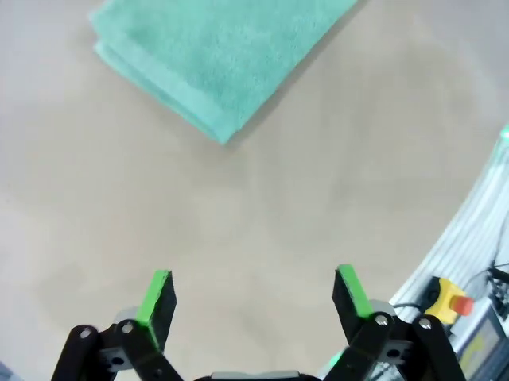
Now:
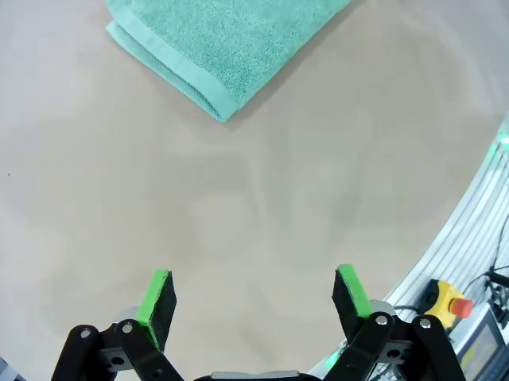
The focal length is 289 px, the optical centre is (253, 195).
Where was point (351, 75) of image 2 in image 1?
[353, 88]
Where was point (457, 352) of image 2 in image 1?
[458, 348]
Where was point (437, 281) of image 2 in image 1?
[438, 278]
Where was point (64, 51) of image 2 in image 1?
[52, 75]
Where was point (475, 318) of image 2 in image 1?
[476, 313]
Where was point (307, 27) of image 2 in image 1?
[306, 38]
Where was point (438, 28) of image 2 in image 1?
[441, 30]
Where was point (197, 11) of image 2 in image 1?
[189, 26]
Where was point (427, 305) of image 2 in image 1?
[428, 303]
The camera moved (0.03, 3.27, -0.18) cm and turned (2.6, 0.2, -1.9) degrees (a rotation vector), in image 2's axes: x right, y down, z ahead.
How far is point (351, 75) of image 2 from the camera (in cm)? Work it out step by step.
Same point in image 1: (353, 88)
Lens distortion: too large to triangulate
Depth ≈ 27.3 cm
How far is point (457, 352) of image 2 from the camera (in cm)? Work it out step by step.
Same point in image 1: (458, 348)
Lens distortion: too large to triangulate
Depth ≈ 47.3 cm
